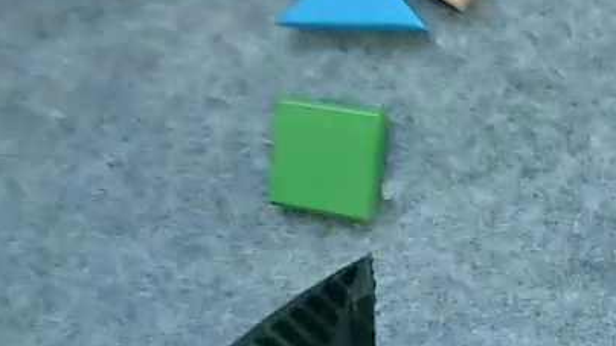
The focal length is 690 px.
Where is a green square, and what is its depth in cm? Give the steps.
Position in the image: (328, 147)
Edge pixels: (275, 153), (382, 166)
Span in pixels = sqrt((382 - 275)^2 + (166 - 153)^2) = 108 px
Actual span ≈ 3.5 cm
Distance from the camera = focal length * actual span / span in pixels = 690 * 3.5 / 108 = 22.4 cm
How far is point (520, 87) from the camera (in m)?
0.21
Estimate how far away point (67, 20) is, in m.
0.24
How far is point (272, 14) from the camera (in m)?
0.23
